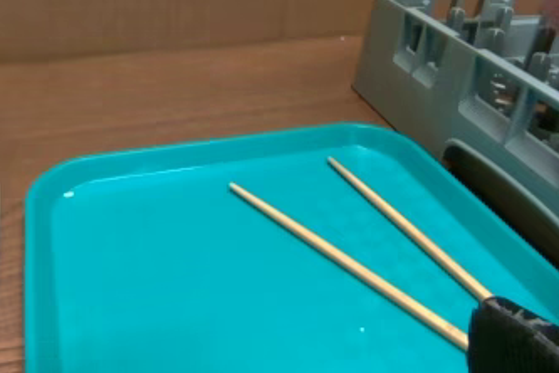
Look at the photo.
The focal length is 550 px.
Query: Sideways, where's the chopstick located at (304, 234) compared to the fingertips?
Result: About 0.062 m right.
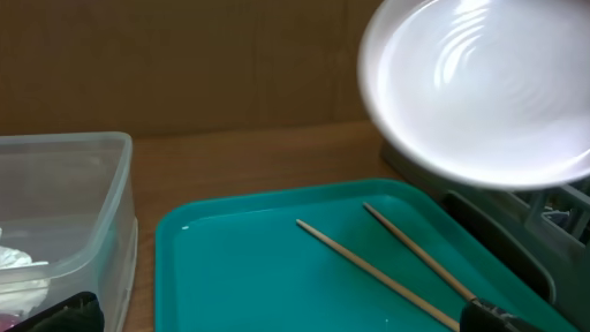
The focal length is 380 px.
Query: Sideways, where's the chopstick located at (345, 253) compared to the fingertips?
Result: About 0.061 m right.
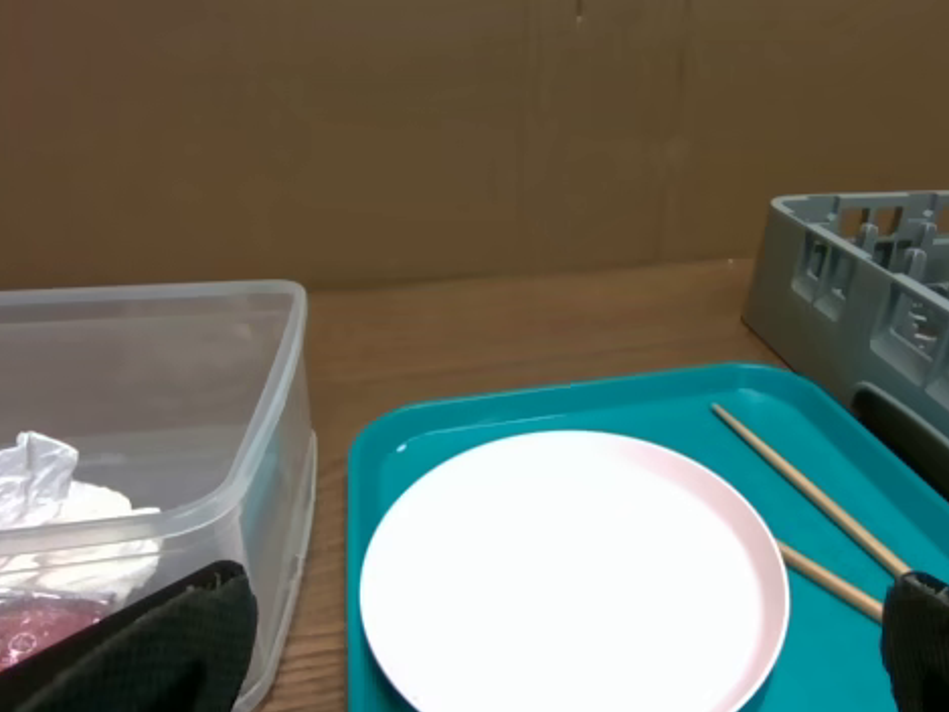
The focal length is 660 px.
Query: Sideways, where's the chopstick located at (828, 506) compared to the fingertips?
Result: About 0.139 m right.
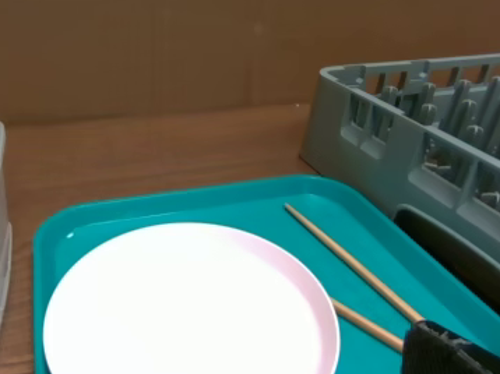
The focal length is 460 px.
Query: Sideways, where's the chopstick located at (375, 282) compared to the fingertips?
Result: About 0.143 m right.
